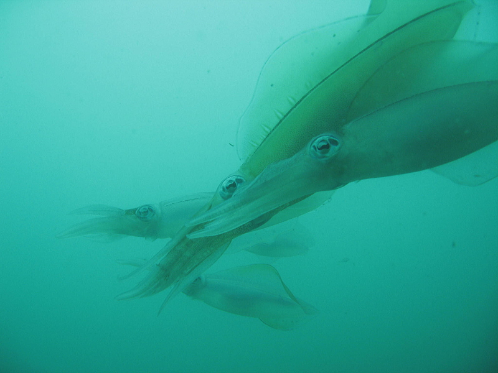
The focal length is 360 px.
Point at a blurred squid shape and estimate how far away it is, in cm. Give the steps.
Pixel: (253, 295)
Edges: (194, 280), (316, 313)
Size in the image = sqrt((316 - 194)^2 + (313 - 280)^2) = 126 px
Actual size ≈ 23.0 cm
Distance = focal length * actual size / size in the image = 360 * 23.0 / 126 = 65.7 cm
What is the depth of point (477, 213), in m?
0.886
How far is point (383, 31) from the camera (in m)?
0.343
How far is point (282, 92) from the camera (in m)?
0.365
